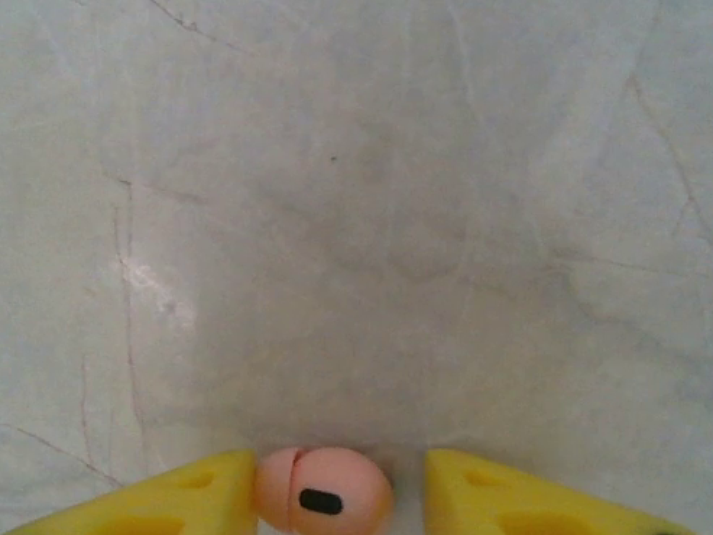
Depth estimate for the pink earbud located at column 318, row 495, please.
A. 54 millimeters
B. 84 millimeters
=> B
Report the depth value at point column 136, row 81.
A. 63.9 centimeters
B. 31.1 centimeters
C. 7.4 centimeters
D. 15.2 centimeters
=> C
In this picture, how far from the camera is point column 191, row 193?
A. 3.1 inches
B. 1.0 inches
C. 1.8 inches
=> A
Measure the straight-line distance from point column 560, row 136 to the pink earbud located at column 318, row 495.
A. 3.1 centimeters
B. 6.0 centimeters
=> B
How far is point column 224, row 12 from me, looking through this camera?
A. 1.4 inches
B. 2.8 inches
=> B
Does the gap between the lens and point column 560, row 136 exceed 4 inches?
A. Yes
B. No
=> B
